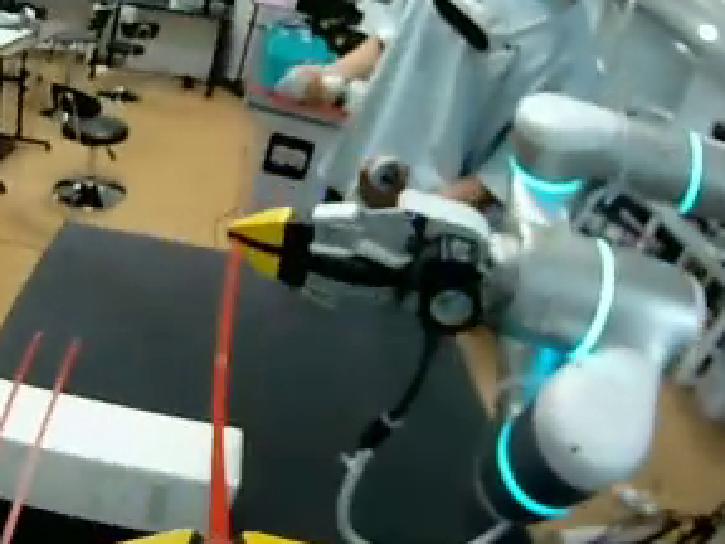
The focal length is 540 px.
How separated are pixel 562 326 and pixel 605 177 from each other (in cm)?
31.4

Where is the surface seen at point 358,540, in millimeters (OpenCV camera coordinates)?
(8, 273, 503)

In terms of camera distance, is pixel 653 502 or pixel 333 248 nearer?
pixel 333 248

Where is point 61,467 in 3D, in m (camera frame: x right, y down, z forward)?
(-0.236, 0.159, 0.359)

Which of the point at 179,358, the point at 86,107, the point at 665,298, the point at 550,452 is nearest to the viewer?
the point at 550,452

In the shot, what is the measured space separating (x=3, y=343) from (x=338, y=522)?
0.448 m

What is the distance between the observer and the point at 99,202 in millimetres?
2284

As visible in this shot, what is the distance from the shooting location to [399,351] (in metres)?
0.826

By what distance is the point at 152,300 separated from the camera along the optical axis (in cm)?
70.8

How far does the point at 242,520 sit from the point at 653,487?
7.788ft

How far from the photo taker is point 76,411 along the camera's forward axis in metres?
0.387

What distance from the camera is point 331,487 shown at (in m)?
0.562

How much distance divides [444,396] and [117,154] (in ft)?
8.700

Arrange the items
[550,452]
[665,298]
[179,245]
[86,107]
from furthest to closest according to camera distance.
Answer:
[86,107] > [179,245] > [665,298] > [550,452]

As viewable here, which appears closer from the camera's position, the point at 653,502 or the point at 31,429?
the point at 31,429

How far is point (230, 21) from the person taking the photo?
4.239m

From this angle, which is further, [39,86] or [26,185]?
[39,86]

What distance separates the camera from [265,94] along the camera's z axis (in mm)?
1820

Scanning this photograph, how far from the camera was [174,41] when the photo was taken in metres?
4.228

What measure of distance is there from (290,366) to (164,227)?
1.812 metres

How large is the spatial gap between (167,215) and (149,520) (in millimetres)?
2180

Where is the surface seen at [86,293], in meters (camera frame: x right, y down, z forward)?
(-0.377, 0.027, 0.665)

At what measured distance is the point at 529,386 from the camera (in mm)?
446
